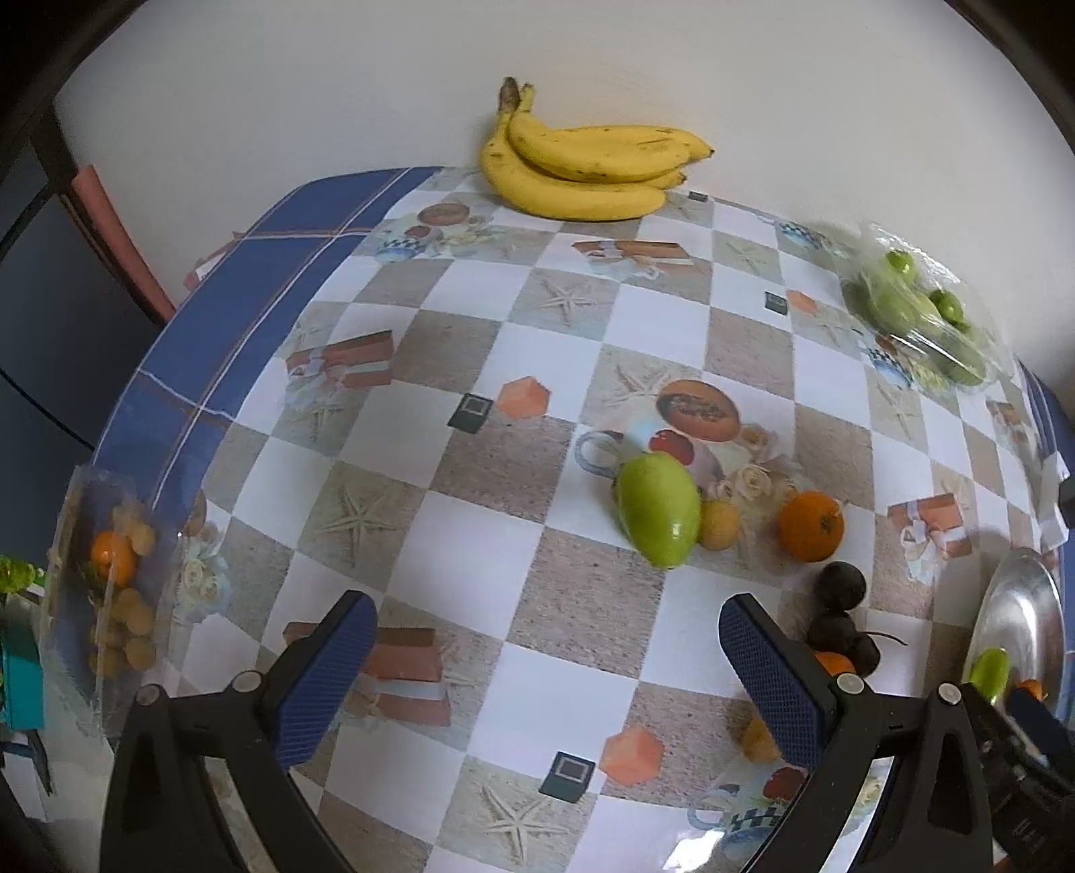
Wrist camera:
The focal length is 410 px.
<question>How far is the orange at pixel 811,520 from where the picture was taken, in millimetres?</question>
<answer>about 171 millimetres</answer>
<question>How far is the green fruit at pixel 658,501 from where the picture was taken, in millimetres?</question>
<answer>about 175 millimetres</answer>
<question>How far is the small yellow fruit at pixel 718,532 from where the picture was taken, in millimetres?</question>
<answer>about 184 millimetres</answer>
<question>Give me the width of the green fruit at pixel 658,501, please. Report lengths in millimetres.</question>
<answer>about 37 millimetres</answer>
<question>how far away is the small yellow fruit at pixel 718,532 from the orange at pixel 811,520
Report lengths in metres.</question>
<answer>about 0.05 metres</answer>
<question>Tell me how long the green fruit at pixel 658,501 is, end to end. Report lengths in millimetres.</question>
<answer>about 53 millimetres</answer>
